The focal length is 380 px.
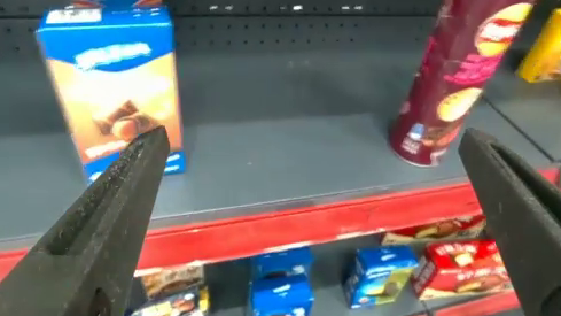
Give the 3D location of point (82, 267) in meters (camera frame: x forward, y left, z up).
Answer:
(0.075, 0.040, -0.022)

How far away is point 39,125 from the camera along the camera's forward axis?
397 mm

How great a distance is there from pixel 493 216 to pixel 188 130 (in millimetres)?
357

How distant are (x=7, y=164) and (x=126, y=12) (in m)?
0.198

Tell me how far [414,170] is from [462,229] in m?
0.524

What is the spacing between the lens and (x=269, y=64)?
545 millimetres

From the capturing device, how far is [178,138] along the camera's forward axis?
0.339 metres

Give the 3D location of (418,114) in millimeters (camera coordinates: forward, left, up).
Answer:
(389, -144, 45)

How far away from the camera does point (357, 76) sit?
21.80 inches

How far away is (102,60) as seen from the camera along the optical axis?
26.9cm

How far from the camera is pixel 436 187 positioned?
40.6cm

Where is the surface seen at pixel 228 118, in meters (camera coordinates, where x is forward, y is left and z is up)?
(0.444, 0.060, 0.045)

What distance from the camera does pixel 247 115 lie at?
0.452 metres

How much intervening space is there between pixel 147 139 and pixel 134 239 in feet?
0.102

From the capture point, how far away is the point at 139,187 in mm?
102

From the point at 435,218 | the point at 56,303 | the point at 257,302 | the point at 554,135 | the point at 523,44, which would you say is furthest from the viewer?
the point at 523,44

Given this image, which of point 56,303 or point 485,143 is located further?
point 485,143

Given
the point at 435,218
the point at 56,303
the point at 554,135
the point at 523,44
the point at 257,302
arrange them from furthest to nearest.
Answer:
the point at 523,44
the point at 257,302
the point at 554,135
the point at 435,218
the point at 56,303

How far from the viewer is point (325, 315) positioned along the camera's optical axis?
2.332ft

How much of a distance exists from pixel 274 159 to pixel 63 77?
0.208 metres

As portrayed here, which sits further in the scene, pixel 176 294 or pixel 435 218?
pixel 176 294

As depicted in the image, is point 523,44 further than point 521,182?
Yes

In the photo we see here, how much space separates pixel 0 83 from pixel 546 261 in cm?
54.1
